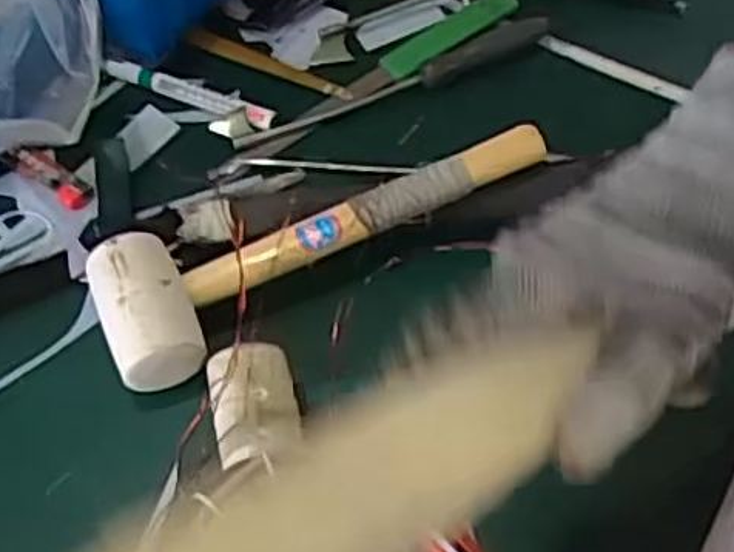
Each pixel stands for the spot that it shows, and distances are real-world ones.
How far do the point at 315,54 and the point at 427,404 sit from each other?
0.470 meters

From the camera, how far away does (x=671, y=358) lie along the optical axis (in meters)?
0.266

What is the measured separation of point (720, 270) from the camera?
275 millimetres

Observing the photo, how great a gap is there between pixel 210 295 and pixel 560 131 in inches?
10.97

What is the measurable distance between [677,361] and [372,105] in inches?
16.82

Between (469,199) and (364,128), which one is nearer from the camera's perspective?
(469,199)

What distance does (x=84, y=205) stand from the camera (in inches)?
24.33

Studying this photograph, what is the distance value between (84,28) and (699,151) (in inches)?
15.56

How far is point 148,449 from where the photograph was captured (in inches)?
21.19

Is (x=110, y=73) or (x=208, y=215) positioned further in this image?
(x=110, y=73)

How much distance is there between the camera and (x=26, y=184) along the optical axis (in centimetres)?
63.0

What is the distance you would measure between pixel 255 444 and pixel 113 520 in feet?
0.334

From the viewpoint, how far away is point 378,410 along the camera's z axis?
0.892ft

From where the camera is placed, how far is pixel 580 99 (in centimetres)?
66.5

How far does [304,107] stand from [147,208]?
134 mm

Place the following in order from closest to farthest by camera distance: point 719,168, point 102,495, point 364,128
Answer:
point 719,168
point 102,495
point 364,128

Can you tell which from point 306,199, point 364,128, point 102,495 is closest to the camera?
point 102,495

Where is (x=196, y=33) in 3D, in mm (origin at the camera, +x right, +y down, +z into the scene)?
(-130, -185, 698)

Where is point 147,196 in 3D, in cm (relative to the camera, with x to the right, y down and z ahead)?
(-15.3, -5.5, 63.3)

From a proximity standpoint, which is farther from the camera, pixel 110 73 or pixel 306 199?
pixel 110 73

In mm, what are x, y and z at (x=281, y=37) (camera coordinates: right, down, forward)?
(-66, -183, 707)

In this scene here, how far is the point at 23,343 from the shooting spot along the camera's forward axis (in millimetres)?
561

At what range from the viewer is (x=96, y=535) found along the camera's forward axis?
20.07 inches
